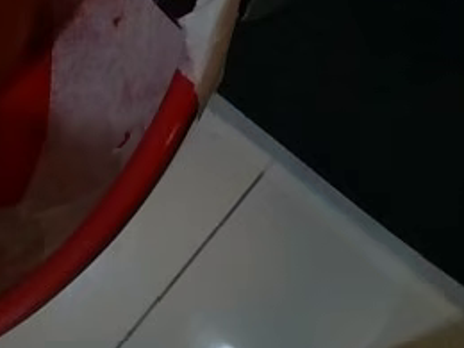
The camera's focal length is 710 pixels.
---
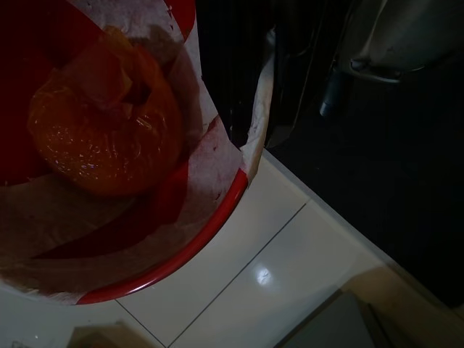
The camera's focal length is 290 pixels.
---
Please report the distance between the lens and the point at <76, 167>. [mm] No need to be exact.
~153 mm

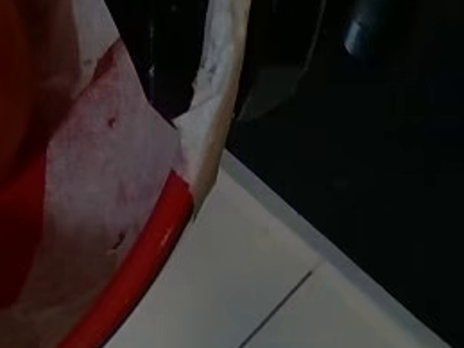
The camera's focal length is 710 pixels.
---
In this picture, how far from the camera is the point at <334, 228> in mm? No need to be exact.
~685 mm

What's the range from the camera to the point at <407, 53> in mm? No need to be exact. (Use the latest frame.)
~660 mm

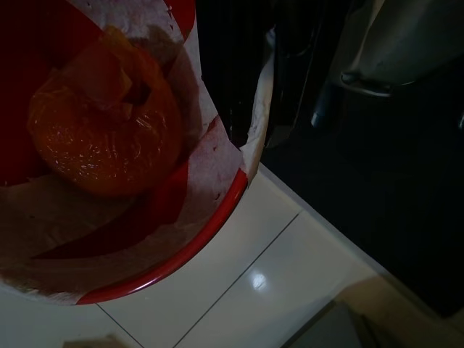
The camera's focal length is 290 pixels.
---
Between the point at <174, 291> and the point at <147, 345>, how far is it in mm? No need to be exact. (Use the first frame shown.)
~66 mm

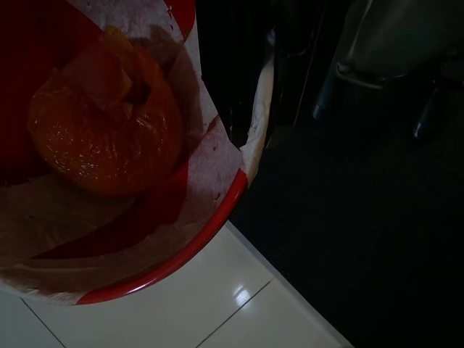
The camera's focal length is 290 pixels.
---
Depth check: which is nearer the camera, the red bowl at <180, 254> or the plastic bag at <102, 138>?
the red bowl

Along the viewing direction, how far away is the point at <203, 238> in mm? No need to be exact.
~100 mm

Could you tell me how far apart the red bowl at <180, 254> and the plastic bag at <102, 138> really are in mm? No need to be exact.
~87 mm

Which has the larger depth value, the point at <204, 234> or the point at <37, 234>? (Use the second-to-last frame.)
the point at <37, 234>

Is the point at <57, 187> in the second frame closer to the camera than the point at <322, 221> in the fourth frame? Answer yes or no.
yes

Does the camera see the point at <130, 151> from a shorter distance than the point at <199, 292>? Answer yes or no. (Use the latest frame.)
yes

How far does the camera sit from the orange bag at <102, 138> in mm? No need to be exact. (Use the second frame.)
~152 mm

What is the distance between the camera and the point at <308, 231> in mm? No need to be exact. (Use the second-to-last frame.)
~678 mm

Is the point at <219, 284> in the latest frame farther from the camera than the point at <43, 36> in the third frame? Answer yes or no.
yes

